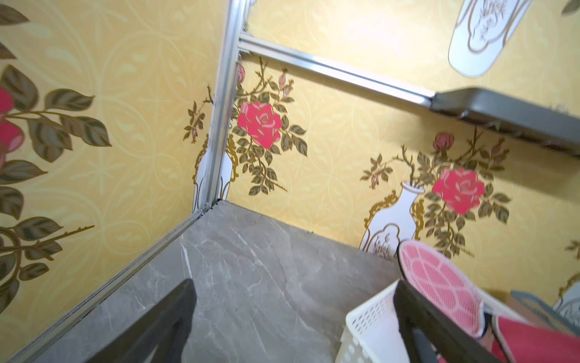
Query: I need to know which is nearer the camera, the spot at pixel (x=458, y=57) or the spot at pixel (x=409, y=326).
Result: spot at pixel (x=409, y=326)
Query: What's the camera depth reading for the spot at pixel (x=281, y=334)? Answer in cm.
Result: 30.7
Query: Which has the lower depth value, the spot at pixel (x=490, y=259) or the spot at pixel (x=449, y=28)?
Result: spot at pixel (x=449, y=28)
